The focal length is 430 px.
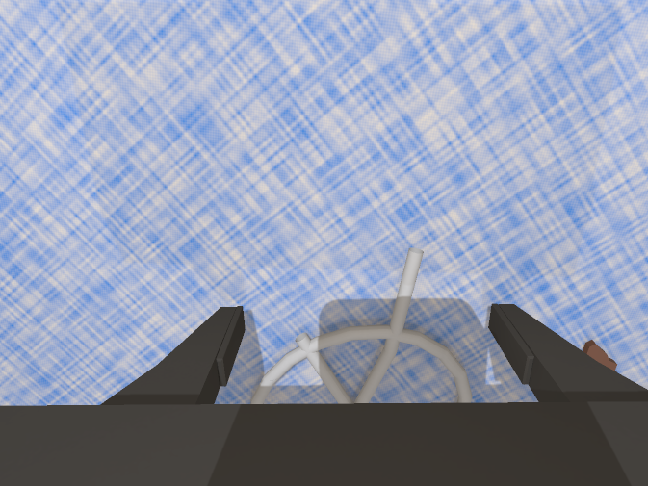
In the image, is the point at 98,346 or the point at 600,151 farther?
the point at 98,346

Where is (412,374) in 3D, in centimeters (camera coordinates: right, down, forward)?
(3.2, 4.7, 15.2)

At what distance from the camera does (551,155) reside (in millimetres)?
122

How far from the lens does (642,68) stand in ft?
0.37

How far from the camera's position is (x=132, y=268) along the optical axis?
144 millimetres

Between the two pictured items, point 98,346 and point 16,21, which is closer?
point 16,21

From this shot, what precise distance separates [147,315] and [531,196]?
132mm

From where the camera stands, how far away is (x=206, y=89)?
12.2cm

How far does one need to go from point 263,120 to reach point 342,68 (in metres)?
0.03

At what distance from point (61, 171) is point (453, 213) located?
123 millimetres

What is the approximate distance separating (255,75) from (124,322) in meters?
0.10

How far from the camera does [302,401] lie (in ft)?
0.52

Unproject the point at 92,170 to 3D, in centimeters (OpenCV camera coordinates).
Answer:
(-7.2, -2.3, 13.3)

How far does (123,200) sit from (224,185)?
3.4 centimetres

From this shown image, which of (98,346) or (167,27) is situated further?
(98,346)

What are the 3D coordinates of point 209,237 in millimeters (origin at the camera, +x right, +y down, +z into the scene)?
(-37, -2, 138)

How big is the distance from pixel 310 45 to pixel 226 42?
0.02m

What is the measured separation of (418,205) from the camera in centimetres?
13.0

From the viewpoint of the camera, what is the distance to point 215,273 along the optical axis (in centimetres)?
14.3

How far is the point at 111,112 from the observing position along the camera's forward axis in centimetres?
12.6

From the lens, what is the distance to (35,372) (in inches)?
6.41
